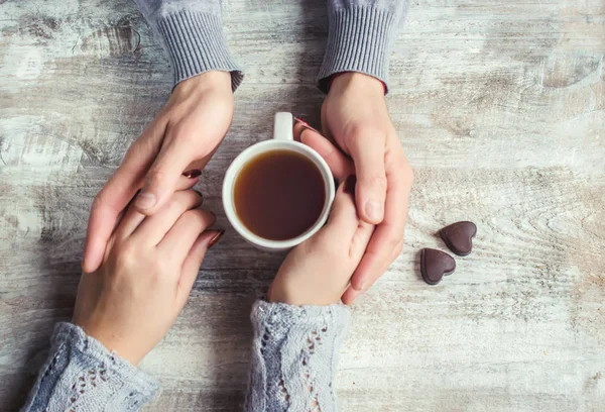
> Would a 0.054 meters slot accommodate the white ceramic mug seen at (263, 147) widthwise?
Nope
> Tell me the width of the heart-shaped chocolate seen at (459, 237) in the real world. Answer in m.
Roughly 0.027 meters
> Roughly how far is the heart-shaped chocolate seen at (459, 237) from the white ceramic mug seen at (263, 147) in the actual scene (m)?
Roughly 0.180 meters
